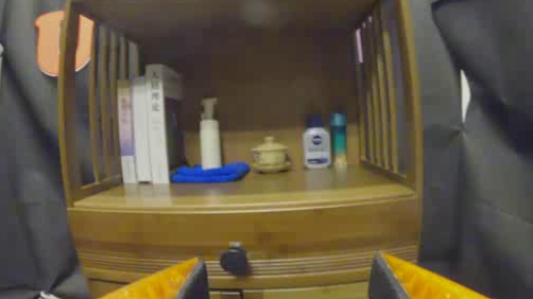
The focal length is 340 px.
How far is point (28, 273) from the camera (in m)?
0.93
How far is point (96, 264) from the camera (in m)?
0.44
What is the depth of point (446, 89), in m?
1.07
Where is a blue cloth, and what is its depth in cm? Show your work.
Location: (234, 171)
Opposite edges: (171, 177), (249, 170)
Size in pixels = sqrt((249 - 171)**2 + (177 - 170)**2) = 78 px
Real size ~ 16.3 cm
Distance = focal length * real size / size in pixels = 340 * 16.3 / 78 = 71.1 cm
